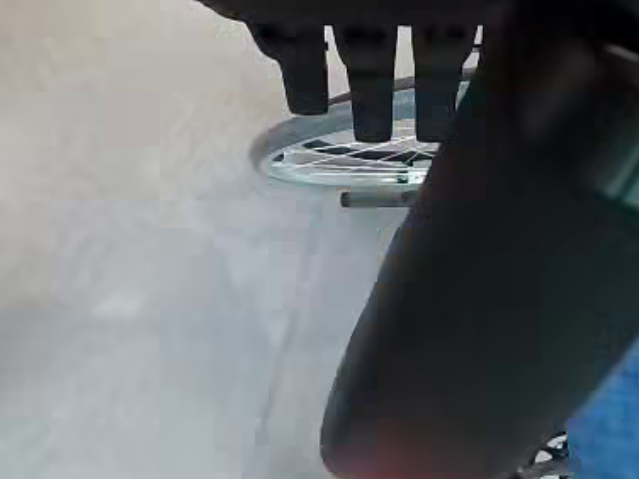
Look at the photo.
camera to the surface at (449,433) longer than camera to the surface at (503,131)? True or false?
True.
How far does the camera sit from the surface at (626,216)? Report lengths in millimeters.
Close to 54 millimeters.
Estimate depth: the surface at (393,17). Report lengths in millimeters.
Estimated at 74 millimeters.
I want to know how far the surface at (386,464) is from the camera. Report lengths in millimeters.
I'd say 98 millimeters.
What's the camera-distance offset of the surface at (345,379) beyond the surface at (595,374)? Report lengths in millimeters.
By about 28 millimeters.
